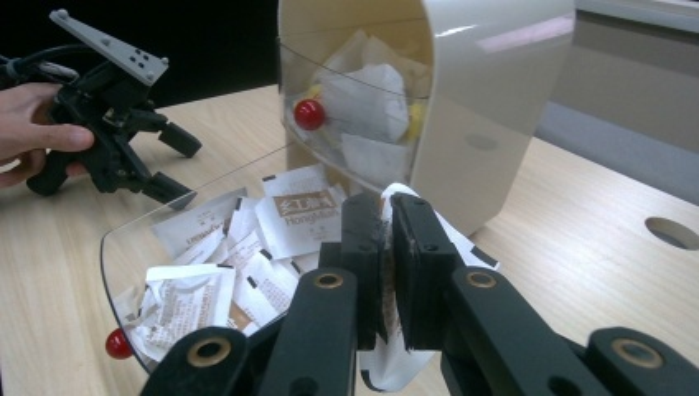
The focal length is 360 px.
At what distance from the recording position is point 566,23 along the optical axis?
21.9cm

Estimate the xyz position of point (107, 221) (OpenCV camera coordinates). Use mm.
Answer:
(-210, 21, 311)

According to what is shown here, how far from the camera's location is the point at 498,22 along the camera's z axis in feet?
0.569

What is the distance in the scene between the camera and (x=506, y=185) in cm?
30.0

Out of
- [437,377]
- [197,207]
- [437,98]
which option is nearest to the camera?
[437,98]

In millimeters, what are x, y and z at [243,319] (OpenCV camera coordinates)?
(-59, 67, 198)

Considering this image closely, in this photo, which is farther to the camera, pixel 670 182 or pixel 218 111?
pixel 670 182

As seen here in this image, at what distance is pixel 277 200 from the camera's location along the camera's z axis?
0.246 metres

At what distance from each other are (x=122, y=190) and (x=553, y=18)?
37.7 centimetres

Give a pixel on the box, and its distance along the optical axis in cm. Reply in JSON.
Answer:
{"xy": [495, 99], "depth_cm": 20.1}

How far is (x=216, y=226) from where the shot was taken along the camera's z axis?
0.260 metres

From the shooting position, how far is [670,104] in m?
1.091

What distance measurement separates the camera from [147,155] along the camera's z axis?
39.7cm

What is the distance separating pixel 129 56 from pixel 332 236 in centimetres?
21.6

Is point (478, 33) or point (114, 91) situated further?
point (114, 91)

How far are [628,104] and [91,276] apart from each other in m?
1.479

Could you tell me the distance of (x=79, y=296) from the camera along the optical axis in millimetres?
251

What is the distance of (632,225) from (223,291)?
0.396 m
